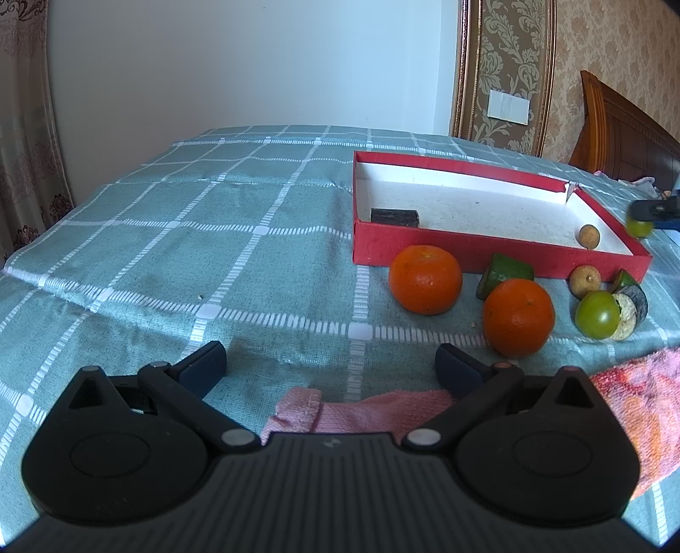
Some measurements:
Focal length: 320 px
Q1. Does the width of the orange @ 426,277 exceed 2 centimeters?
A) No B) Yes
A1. B)

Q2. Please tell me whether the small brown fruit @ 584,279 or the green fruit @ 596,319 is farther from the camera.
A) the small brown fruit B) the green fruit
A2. A)

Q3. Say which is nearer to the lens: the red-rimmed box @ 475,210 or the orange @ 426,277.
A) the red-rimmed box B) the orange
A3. B)

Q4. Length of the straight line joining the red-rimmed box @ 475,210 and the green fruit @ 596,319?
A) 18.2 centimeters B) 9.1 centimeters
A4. A)

